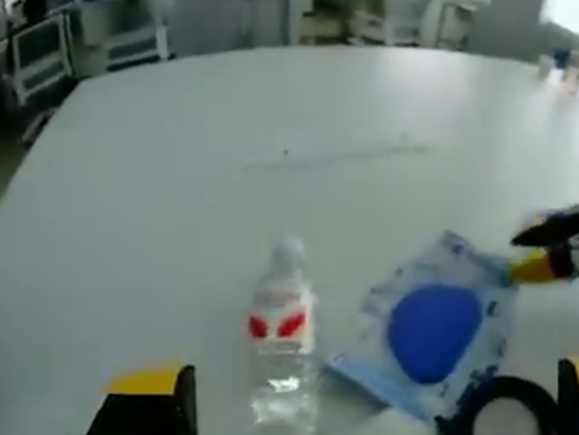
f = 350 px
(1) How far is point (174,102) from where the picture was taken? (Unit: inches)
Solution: 26.0
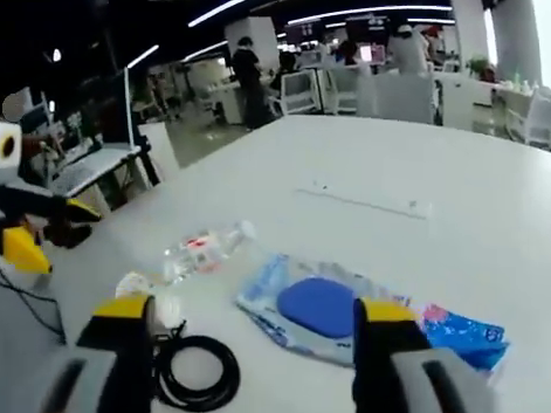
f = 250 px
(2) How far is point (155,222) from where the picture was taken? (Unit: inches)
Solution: 21.3
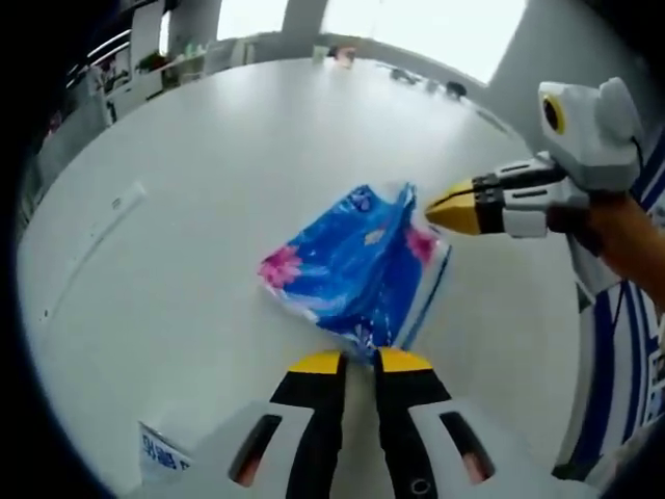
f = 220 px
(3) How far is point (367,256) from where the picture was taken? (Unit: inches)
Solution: 5.9
